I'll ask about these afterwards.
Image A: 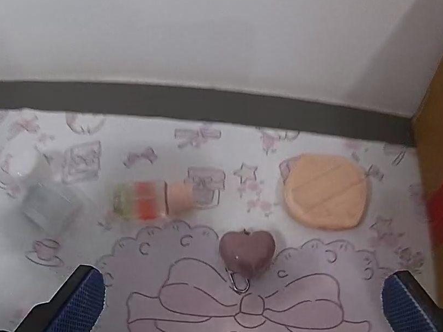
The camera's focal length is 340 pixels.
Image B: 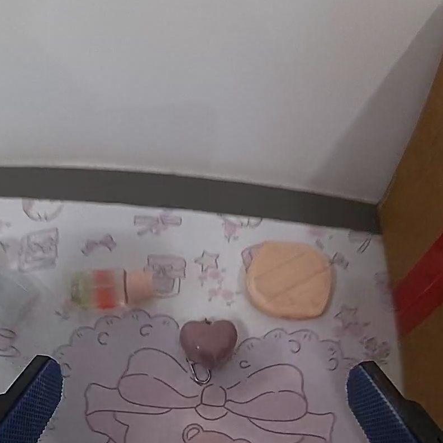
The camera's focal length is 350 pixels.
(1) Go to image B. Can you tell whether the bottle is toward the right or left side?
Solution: left
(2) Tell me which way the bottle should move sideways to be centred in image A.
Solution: right
